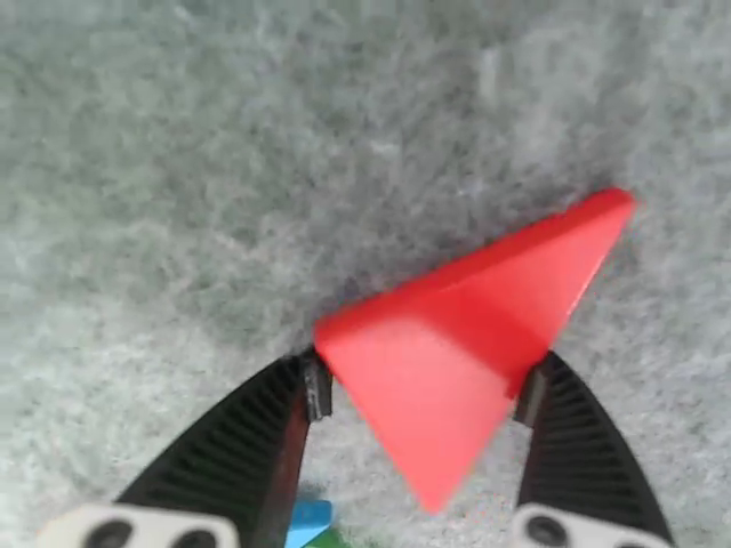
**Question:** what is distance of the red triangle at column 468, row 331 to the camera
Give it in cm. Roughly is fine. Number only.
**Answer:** 10

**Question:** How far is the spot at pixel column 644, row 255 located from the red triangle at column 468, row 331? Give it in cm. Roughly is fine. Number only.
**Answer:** 4

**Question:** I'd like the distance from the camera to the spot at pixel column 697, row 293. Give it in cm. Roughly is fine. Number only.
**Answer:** 11

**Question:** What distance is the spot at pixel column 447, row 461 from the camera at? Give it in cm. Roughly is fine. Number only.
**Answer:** 13

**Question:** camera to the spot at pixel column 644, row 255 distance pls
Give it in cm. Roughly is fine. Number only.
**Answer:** 11

